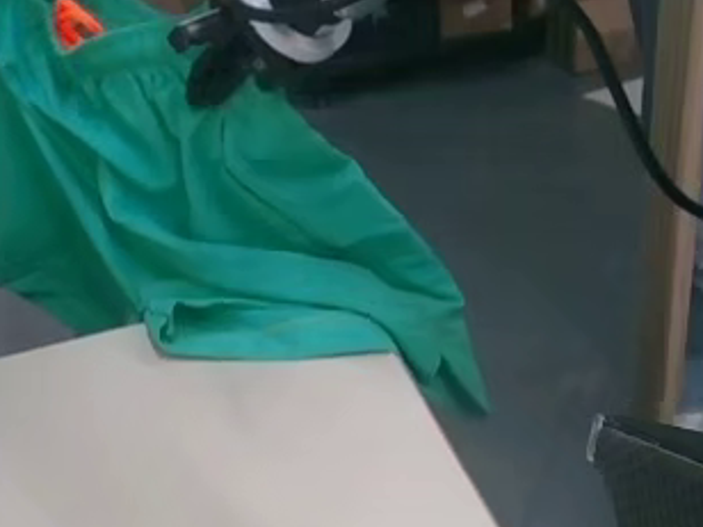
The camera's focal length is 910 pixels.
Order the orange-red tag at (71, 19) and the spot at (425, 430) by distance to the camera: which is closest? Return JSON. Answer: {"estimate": "spot at (425, 430)"}
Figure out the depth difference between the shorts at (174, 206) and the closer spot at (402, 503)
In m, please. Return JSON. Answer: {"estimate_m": 0.171}
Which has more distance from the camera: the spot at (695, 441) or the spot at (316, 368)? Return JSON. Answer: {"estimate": "spot at (316, 368)"}
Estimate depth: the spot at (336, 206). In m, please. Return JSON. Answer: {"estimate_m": 0.564}
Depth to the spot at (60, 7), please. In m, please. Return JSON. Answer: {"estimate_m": 0.563}
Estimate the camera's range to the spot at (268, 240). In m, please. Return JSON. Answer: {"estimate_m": 0.586}
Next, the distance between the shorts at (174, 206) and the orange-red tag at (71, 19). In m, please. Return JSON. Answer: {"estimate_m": 0.133}
